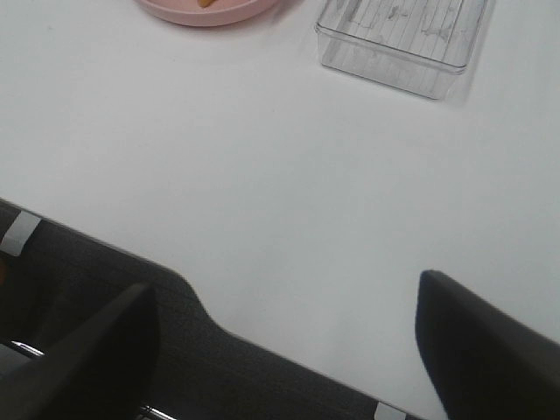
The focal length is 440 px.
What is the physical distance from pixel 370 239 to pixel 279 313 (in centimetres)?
9.2

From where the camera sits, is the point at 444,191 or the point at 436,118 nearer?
the point at 444,191

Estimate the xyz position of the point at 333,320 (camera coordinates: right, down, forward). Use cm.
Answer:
(3.9, 9.3, 32.2)

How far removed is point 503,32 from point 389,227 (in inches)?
9.58

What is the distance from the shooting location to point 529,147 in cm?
38.1

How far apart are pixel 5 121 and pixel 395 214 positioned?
0.356m

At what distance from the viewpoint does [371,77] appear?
410 millimetres

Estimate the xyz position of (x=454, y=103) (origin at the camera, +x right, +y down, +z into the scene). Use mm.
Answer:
(159, -82, 401)

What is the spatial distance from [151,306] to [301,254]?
0.773 ft

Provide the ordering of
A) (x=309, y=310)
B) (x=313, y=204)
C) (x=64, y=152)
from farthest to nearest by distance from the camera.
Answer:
(x=64, y=152) > (x=313, y=204) > (x=309, y=310)

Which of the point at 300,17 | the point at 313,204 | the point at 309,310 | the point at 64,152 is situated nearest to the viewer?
the point at 309,310

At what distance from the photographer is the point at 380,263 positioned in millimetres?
339

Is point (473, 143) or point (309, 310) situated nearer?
point (309, 310)

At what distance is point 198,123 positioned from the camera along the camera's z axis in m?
0.397

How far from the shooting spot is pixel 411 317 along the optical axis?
32.2 cm

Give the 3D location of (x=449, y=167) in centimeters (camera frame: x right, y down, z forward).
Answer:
(14.4, -2.3, 37.4)

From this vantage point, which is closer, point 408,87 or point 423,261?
point 423,261

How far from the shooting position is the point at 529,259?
1.112ft

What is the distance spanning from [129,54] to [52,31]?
0.089 meters

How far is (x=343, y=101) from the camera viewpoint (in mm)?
405

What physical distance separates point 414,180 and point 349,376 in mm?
165

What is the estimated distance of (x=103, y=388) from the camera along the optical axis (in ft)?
0.285

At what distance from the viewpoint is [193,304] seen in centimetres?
33.8
